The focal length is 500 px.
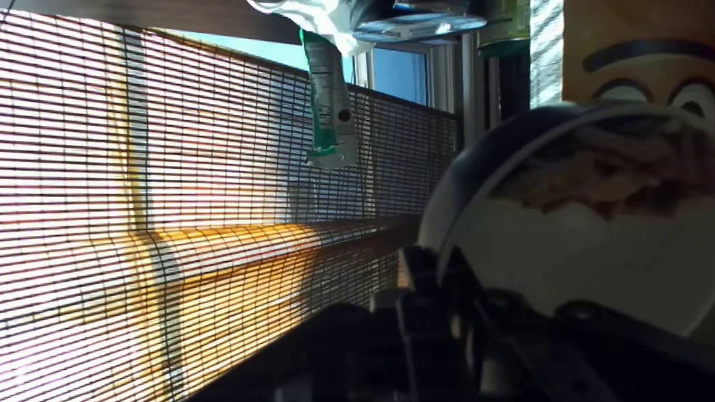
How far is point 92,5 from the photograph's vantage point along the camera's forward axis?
0.572m

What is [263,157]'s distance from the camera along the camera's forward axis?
152.3cm

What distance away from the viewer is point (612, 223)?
0.202 meters

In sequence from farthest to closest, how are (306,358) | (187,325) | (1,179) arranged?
(187,325), (1,179), (306,358)

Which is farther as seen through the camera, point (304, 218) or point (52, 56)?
point (304, 218)

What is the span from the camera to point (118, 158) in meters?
1.236

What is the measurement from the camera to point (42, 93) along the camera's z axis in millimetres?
1137

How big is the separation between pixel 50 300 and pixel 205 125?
1.929ft

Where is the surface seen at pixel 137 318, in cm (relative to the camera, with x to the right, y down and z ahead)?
(-55.2, 29.5, 123.5)

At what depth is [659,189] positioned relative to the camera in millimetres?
190

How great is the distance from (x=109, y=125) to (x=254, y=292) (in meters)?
0.599

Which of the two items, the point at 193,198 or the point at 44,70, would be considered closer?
the point at 44,70

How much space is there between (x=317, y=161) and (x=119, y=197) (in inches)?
28.01

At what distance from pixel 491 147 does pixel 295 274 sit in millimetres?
1448

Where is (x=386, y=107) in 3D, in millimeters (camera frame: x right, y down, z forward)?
(108, -348, 1889)

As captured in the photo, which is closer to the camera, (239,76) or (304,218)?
(239,76)

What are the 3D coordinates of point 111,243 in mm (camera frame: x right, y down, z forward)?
(-603, 105, 1212)

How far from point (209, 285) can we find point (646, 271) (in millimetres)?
1289

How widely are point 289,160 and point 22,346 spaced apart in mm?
863

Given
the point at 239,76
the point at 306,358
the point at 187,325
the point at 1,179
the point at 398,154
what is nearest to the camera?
the point at 306,358

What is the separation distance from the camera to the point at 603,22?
428 millimetres

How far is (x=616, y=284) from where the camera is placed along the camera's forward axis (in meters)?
0.210

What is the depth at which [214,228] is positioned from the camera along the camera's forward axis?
1.409 metres
